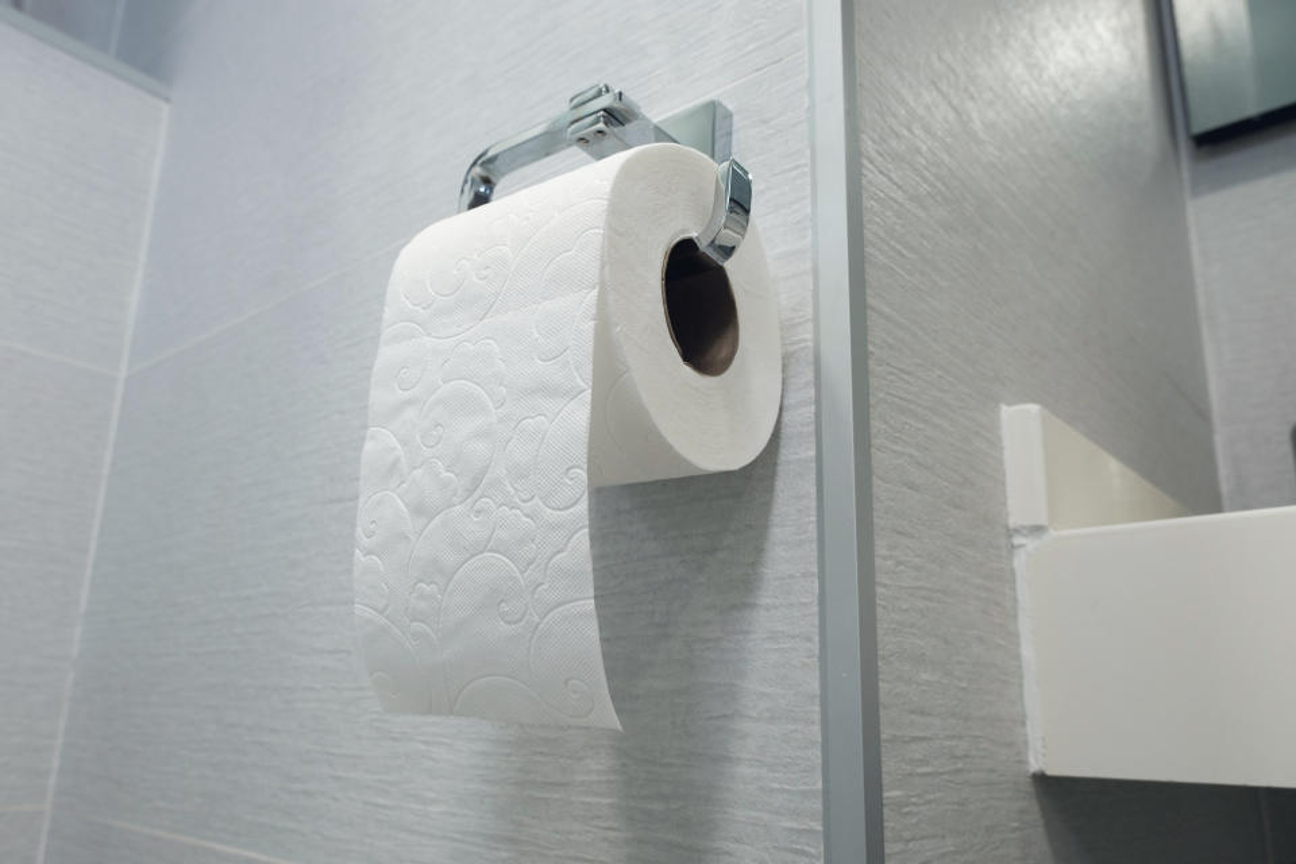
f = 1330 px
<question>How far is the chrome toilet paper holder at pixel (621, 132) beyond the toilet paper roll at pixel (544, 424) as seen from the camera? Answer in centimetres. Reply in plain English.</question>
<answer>by 6.6 cm</answer>
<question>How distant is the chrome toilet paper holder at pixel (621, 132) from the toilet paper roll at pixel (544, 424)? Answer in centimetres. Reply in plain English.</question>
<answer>Best guess: 12.3 cm.</answer>
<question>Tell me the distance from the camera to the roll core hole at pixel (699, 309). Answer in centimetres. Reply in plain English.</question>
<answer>About 45.3 cm from the camera.</answer>
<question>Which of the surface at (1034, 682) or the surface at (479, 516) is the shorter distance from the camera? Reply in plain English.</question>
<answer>The surface at (479, 516) is closer to the camera.</answer>
